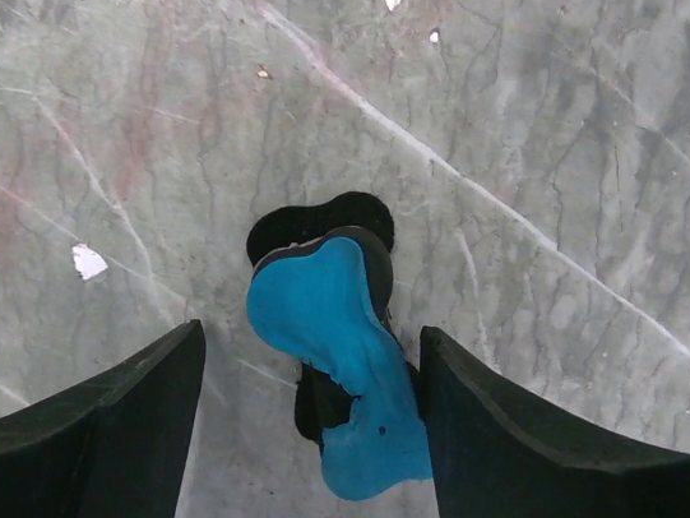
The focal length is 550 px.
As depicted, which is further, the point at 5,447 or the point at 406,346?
the point at 406,346

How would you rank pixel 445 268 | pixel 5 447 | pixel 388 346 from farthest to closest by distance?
pixel 445 268 > pixel 388 346 > pixel 5 447

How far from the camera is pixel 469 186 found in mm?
150

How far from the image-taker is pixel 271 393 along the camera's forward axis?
0.161m

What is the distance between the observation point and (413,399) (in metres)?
0.139

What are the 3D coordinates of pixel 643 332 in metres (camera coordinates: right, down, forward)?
(0.087, 0.021, 0.163)

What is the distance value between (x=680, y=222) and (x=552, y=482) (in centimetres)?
12.4

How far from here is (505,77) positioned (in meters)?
0.144

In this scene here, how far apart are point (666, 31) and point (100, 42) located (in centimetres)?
14.4

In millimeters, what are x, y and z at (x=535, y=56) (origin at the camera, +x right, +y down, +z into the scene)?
(49, -52, 144)

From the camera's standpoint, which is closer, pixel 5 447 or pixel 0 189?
pixel 5 447

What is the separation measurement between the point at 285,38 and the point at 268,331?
0.239 ft

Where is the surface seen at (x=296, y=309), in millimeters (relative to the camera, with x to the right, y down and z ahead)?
(-11, 12, 130)

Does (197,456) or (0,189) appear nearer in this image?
(0,189)

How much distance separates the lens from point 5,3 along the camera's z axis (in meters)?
0.134

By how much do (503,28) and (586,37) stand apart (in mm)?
22

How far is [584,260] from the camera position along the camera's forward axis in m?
0.157

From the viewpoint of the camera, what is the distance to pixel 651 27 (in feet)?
0.472

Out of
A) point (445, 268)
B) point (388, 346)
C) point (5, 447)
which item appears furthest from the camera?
point (445, 268)

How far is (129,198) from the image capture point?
146mm

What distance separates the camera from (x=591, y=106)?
0.147 metres

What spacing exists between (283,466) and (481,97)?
0.393 ft

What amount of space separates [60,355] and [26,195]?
4.6cm
